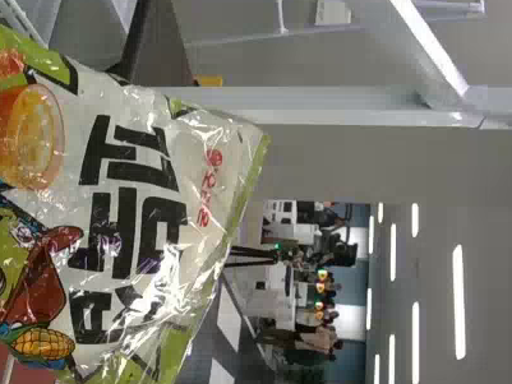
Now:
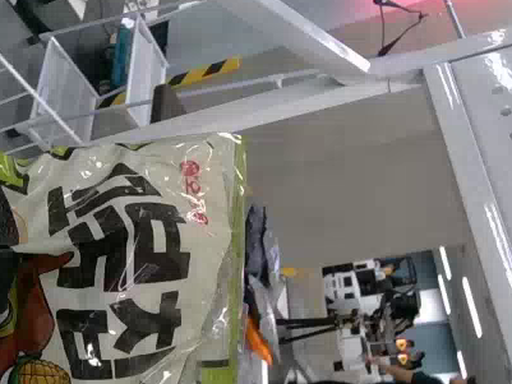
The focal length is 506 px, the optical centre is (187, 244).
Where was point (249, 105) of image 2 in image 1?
[306, 98]
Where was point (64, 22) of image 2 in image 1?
out of view
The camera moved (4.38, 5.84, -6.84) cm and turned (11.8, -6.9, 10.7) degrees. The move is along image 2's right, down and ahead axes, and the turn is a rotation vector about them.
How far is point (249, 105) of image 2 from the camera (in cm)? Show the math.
Match in image 1: (306, 98)
Lens distortion: small
Corrected for the turn = (306, 98) rotated by (-11.8, 6.9, -10.7) degrees = (346, 178)
Parallax in x = 346 - 249 = 97 px
Pixels from centre = 346 - 187 = 159 px
Depth = (focal length * move right - pixels from centre * move ahead) / parallax = (506 * 4.38 - 159 * (-6.84)) / 97 = (2216.28 - (-1087.56)) / 97 = 3303.84 / 97 = 34.1 cm
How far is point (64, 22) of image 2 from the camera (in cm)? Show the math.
Match in image 1: out of view, so can't triangulate
Depth by eye ~ 243.6 cm
